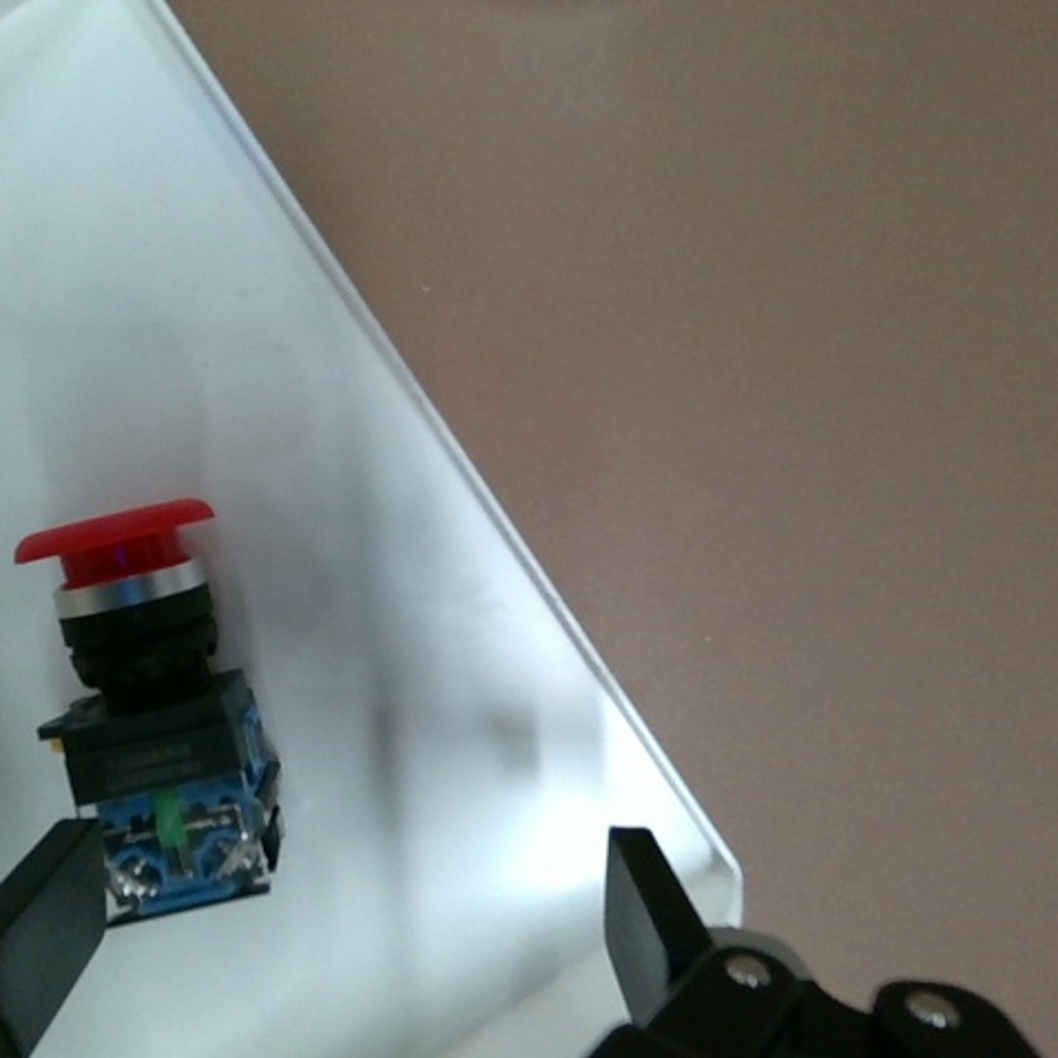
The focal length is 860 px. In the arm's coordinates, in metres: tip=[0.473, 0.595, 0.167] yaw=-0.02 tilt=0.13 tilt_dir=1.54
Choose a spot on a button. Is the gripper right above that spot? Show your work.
Button: at (138, 711)
Where the gripper would land: (370, 801)
Error right in the picture ≈ -0.043 m
Error up in the picture ≈ 0.026 m
Picture right, in the arm's axes = (cos(yaw), sin(yaw)) = (cos(-0.02), sin(-0.02)) = (1.000, -0.020)
Picture up, in the arm's axes = (-sin(yaw), cos(yaw)) = (0.020, 1.000)
Move = error right × picture right + error up × picture up = -0.043 × (1.000, -0.020) + 0.026 × (0.020, 1.000) = (-0.042, 0.027) m
Goal = tip + move = (0.473, 0.595) + (-0.042, 0.027) = (0.431, 0.622) m
Length of the move = √((-0.042)² + 0.027²) = 0.050 m
Lined up (within 0.02 m)? 0.050 ≥ 0.02, so no
